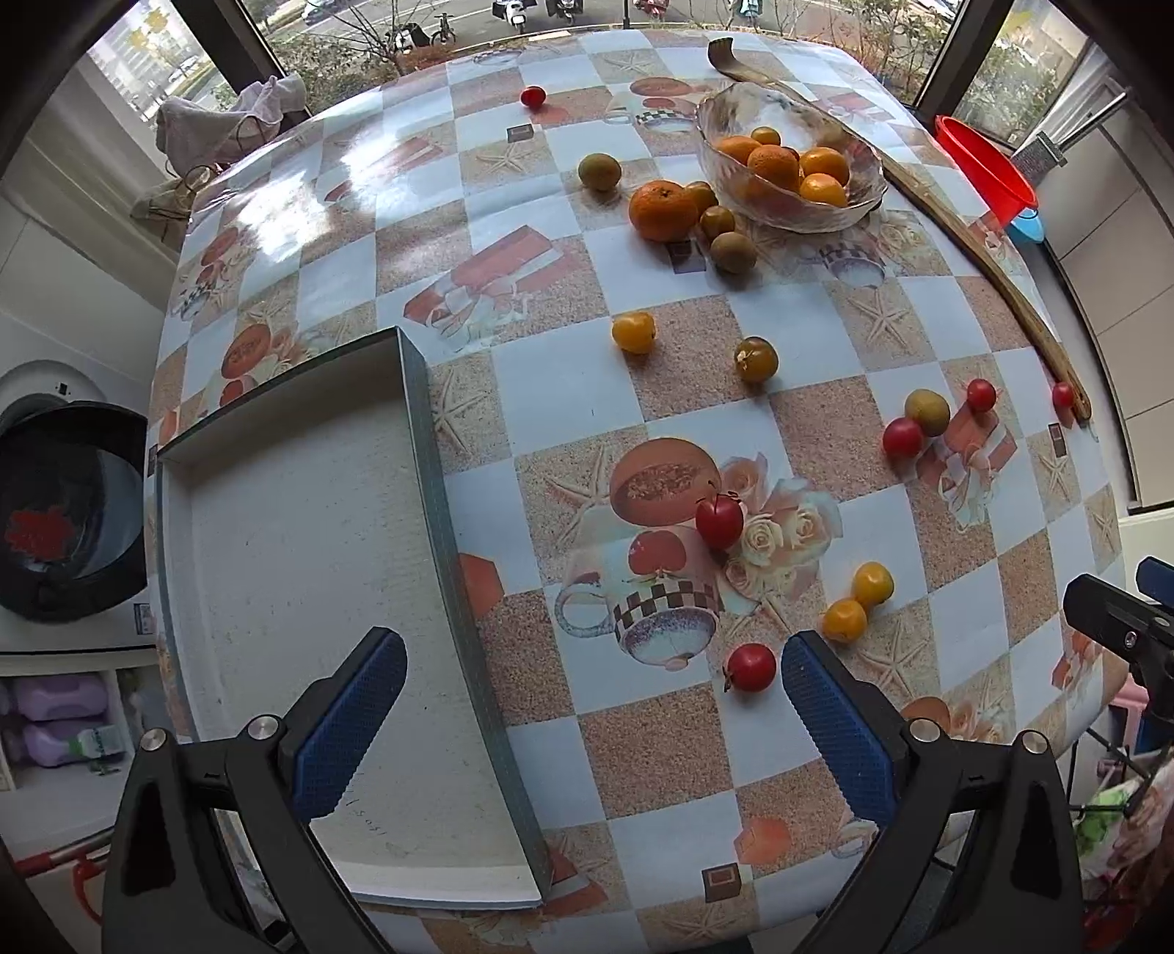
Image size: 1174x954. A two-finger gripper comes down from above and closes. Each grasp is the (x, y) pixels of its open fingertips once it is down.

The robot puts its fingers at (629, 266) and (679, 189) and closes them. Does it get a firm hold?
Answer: No

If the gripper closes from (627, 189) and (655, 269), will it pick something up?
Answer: Yes

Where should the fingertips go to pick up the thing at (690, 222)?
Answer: [[622, 189], [699, 265]]

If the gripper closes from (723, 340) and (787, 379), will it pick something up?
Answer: Yes

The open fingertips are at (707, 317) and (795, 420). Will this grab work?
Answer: Yes

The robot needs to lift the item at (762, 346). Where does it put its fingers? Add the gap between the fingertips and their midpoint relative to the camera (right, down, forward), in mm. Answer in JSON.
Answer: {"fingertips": [[715, 343], [787, 391]], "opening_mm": 44, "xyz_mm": [81, -68, 213]}

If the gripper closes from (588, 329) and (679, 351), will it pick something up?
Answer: Yes

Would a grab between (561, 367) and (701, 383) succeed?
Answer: No

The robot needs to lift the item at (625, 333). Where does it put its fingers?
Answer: [[591, 335], [677, 343]]

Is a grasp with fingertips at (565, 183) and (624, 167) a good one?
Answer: Yes

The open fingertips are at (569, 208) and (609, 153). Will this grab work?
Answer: Yes

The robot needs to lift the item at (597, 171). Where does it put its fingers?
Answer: [[565, 198], [630, 164]]

